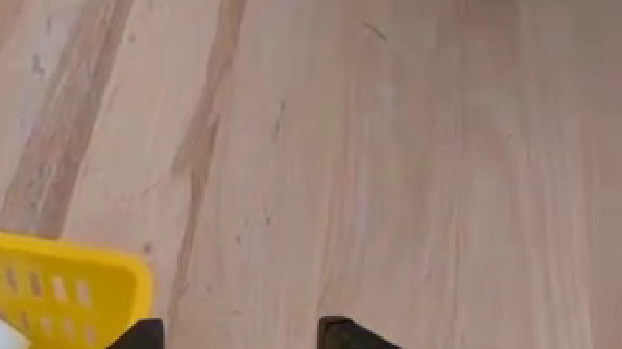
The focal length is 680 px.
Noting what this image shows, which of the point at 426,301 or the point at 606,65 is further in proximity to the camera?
the point at 606,65

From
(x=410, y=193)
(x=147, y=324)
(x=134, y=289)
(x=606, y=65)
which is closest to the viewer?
(x=147, y=324)

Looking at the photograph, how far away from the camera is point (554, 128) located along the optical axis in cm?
28.9

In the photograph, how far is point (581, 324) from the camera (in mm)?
248

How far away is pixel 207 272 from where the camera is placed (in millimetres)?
232

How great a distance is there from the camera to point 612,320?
25.1 cm

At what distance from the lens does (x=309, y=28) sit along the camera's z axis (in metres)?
0.295

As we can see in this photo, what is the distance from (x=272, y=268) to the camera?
9.36 inches

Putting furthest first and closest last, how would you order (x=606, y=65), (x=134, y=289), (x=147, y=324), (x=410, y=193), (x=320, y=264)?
1. (x=606, y=65)
2. (x=410, y=193)
3. (x=320, y=264)
4. (x=134, y=289)
5. (x=147, y=324)

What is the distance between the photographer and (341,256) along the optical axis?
24.5 centimetres

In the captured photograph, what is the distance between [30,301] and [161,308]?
0.050 metres

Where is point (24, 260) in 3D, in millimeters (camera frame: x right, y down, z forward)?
(-76, 22, 169)

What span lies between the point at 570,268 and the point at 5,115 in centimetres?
21.6

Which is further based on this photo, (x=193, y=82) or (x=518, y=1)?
(x=518, y=1)

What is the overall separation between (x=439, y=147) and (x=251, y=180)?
7.4 cm

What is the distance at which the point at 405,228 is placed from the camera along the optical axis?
255 mm

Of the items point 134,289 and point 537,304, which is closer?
point 134,289

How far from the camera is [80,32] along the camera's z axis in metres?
0.275

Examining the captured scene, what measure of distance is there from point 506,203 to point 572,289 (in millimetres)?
37

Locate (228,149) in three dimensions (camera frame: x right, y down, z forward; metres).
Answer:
(-0.032, -0.009, 0.259)

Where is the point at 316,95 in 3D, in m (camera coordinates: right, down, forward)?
(0.001, -0.031, 0.278)

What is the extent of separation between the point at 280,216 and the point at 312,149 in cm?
3.2

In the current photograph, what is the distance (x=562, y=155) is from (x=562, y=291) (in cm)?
5.7
